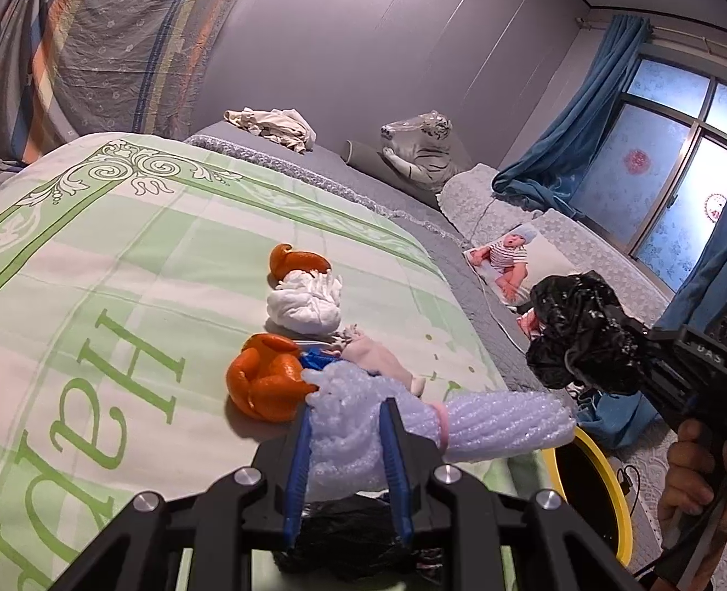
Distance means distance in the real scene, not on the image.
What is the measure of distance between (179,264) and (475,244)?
5.758 feet

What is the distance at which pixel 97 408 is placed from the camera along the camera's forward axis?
14.2cm

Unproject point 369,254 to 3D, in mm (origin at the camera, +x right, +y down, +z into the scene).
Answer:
(9, -63, 515)

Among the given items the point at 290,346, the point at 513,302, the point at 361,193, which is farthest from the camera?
the point at 361,193

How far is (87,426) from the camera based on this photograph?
5.11 inches

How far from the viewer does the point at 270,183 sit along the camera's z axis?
0.556 metres

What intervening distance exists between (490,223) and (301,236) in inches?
62.84

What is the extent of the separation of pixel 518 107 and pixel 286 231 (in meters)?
2.632

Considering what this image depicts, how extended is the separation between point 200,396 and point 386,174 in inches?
80.92

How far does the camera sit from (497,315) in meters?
1.068

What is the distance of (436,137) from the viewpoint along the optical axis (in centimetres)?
201.7

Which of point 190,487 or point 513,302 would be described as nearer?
point 190,487

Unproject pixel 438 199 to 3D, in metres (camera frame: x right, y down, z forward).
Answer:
(0.522, -0.675, 2.249)

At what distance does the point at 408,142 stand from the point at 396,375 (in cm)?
210.3

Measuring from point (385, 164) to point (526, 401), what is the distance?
211.3cm

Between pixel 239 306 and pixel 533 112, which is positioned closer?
pixel 239 306

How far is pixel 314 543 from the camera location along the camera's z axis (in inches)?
4.71

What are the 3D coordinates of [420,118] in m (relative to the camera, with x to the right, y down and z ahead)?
(0.371, -1.137, 1.930)

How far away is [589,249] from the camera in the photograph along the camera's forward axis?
4.256 feet

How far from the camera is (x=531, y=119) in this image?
2.222 metres

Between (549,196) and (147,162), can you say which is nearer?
(147,162)

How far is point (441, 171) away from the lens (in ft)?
7.166

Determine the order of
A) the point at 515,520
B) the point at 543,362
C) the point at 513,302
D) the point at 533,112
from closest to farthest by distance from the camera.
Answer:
the point at 515,520 < the point at 543,362 < the point at 513,302 < the point at 533,112
